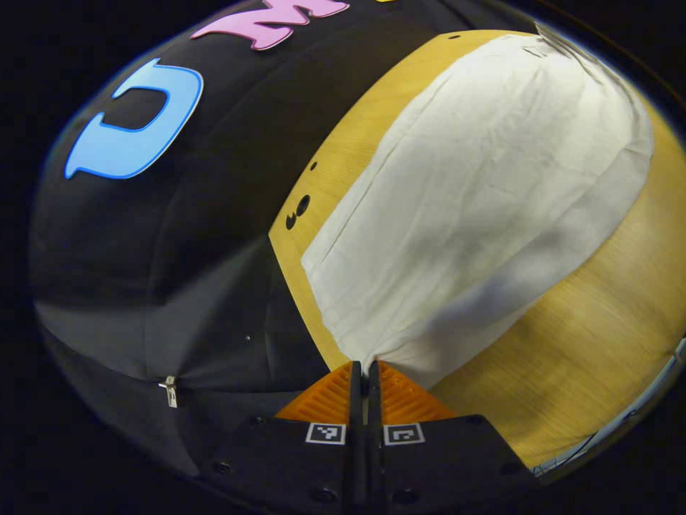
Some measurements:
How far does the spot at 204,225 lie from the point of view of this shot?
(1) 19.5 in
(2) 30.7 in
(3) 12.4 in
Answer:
1
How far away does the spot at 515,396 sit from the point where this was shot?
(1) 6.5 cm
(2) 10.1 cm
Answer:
2
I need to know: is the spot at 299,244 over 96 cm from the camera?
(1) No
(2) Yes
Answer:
1
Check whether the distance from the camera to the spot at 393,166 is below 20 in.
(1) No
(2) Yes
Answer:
2
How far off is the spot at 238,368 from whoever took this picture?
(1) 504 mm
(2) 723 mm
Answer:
1
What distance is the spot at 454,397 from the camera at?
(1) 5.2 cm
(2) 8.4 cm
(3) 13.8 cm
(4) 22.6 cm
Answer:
3
